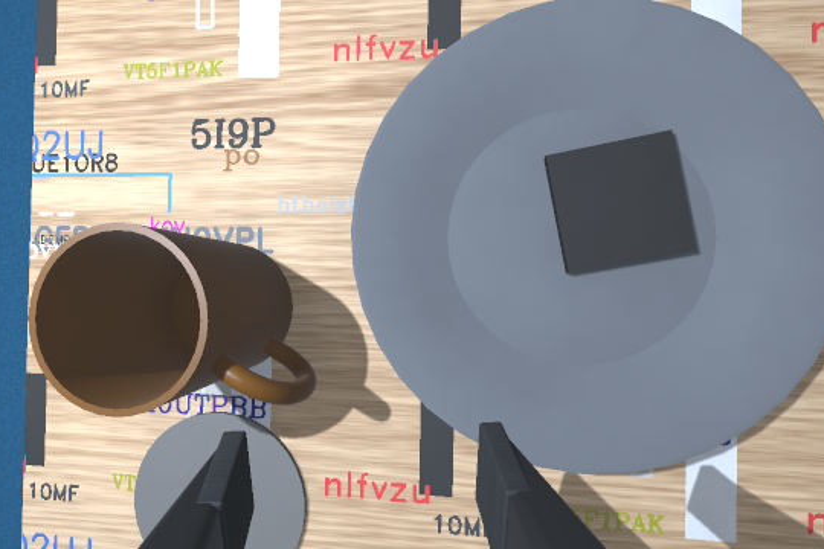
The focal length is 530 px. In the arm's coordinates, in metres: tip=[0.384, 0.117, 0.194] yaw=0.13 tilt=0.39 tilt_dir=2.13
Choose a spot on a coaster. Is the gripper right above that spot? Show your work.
Coaster: at (194, 449)
Spot straight below the gripper: (413, 360)
Error right in the image ≈ -0.130 m
Error up in the image ≈ -0.055 m
Image right, in the arm's axes = (cos(yaw), sin(yaw)) = (cos(0.13), sin(0.13)) = (0.992, 0.130)
Image up, in the arm's axes = (-sin(yaw), cos(yaw)) = (-0.130, 0.992)
Move = error right × image right + error up × image up = -0.130 × (0.992, 0.130) + (-0.055) × (-0.130, 0.992) = (-0.122, -0.071) m
New position = tip + move = (0.384, 0.117) + (-0.122, -0.071) = (0.262, 0.046) m
Length of the move = √((-0.122)² + (-0.071)²) = 0.141 m
Lined up (within 0.02 m)? 0.141 ≥ 0.02, so no
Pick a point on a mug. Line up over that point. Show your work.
Mug: at (147, 321)
Spot straight below the gripper: (413, 360)
Error right in the image ≈ -0.141 m
Error up in the image ≈ 0.023 m
Image right, in the arm's axes = (cos(yaw), sin(yaw)) = (cos(0.13), sin(0.13)) = (0.992, 0.130)
Image up, in the arm's axes = (-sin(yaw), cos(yaw)) = (-0.130, 0.992)
Move = error right × image right + error up × image up = -0.141 × (0.992, 0.130) + 0.023 × (-0.130, 0.992) = (-0.143, 0.004) m
New position = tip + move = (0.384, 0.117) + (-0.143, 0.004) = (0.241, 0.121) m
Length of the move = √((-0.143)² + 0.004²) = 0.143 m
Lined up before the move (within 0.02 m)? 0.143 ≥ 0.02, so no
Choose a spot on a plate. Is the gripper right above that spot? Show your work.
Plate: at (621, 327)
Spot straight below the gripper: (413, 360)
Error right in the image ≈ 0.109 m
Error up in the image ≈ 0.014 m
Image right, in the arm's axes = (cos(yaw), sin(yaw)) = (cos(0.13), sin(0.13)) = (0.992, 0.130)
Image up, in the arm's axes = (-sin(yaw), cos(yaw)) = (-0.130, 0.992)
Move = error right × image right + error up × image up = 0.109 × (0.992, 0.130) + 0.014 × (-0.130, 0.992) = (0.106, 0.028) m
New position = tip + move = (0.384, 0.117) + (0.106, 0.028) = (0.490, 0.145) m
Length of the move = √(0.106² + 0.028²) = 0.110 m
Lined up (within 0.02 m)? 0.110 ≥ 0.02, so no
